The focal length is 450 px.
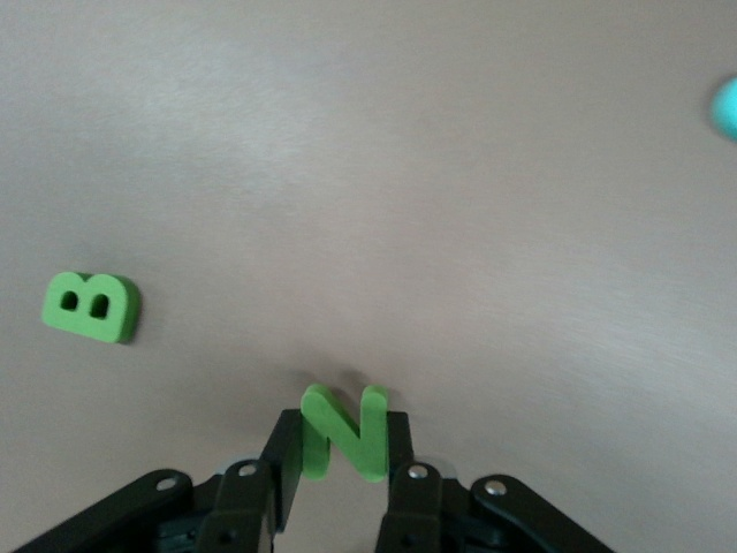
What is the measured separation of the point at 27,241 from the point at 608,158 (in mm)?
223

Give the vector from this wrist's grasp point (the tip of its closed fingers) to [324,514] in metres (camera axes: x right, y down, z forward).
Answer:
(-0.008, 0.028, 0.009)

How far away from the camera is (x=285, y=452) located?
5.20 inches

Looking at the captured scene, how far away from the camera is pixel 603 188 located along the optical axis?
6.48 inches

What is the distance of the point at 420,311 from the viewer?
0.17m

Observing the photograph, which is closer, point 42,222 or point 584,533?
point 584,533

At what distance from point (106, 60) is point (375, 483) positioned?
19.1 centimetres

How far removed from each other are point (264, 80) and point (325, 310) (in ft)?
0.29

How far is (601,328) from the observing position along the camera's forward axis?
0.17 metres

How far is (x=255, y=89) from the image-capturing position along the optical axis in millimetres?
166

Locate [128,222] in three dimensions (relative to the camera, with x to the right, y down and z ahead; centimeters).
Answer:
(-9.3, -2.2, 17.0)

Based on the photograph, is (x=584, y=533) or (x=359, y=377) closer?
(x=584, y=533)

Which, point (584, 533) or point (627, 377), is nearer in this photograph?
point (584, 533)

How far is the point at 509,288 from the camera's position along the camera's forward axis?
0.17 metres

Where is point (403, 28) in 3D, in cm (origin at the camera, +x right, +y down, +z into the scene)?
(1.2, -9.4, 16.4)

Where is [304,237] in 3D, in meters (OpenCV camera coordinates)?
(-0.025, -0.016, 0.168)

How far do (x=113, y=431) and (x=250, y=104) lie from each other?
5.41 inches

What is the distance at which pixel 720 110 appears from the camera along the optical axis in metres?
0.16

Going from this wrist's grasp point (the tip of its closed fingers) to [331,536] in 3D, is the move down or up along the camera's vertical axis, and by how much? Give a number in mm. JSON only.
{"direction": "down", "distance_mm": 37}

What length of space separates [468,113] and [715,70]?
0.299ft

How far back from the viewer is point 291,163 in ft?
0.55

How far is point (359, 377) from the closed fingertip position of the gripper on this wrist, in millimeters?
27

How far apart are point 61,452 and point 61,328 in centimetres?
5.1

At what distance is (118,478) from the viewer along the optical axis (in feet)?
0.57

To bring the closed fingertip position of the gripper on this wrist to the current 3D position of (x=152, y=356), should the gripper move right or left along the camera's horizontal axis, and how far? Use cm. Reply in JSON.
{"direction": "left", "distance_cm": 7.5}
